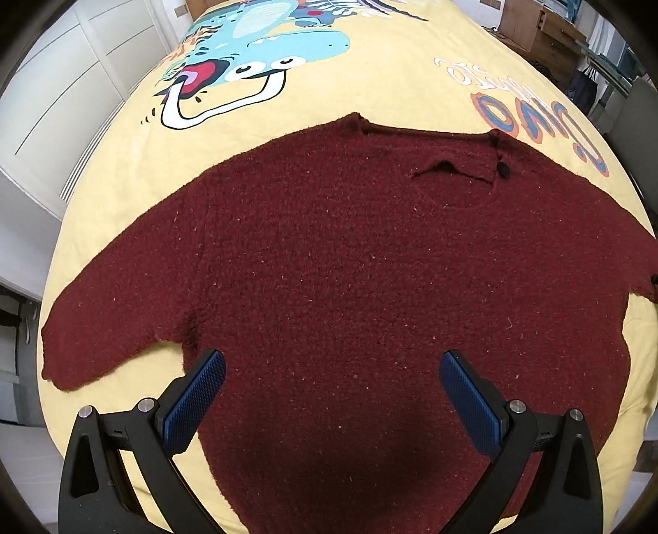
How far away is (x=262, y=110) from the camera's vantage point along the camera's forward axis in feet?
0.926

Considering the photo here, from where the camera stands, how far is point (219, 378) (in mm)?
105

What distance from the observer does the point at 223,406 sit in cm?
17.3

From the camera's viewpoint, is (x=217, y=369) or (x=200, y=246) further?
(x=200, y=246)

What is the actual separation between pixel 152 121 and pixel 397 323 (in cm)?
54.4

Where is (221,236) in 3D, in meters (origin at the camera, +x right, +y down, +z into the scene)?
(-0.098, -0.037, 0.211)

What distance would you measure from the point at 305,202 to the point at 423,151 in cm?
13.4

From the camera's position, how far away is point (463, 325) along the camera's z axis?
0.581ft

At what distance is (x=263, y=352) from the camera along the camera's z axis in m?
0.184

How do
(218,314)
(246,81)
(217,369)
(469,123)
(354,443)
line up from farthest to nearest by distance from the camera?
(246,81) > (469,123) > (218,314) > (354,443) > (217,369)

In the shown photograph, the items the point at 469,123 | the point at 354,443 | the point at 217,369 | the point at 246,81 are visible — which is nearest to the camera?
the point at 217,369

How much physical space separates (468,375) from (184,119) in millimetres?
475

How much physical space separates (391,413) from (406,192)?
186 mm

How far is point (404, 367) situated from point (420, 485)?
108 mm

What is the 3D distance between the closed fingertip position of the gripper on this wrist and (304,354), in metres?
0.059

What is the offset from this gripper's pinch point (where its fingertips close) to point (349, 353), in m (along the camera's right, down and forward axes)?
(0.014, 0.021, 0.049)

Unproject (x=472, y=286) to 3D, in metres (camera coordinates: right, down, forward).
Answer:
(0.117, 0.007, 0.185)

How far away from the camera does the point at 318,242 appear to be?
20.5 cm

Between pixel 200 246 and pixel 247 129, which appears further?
pixel 247 129

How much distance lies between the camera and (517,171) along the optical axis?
0.693 ft

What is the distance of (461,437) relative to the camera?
0.495 ft

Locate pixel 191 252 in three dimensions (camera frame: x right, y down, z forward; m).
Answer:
(-0.128, -0.023, 0.208)

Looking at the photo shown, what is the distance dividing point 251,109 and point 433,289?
1.079 ft

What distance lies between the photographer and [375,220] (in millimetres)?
207

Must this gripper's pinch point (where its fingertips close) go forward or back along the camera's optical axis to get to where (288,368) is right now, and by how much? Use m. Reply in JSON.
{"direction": "forward", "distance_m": 0.049}

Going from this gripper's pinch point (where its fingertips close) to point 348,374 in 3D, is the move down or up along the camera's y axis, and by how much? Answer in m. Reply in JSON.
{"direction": "down", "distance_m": 0.036}
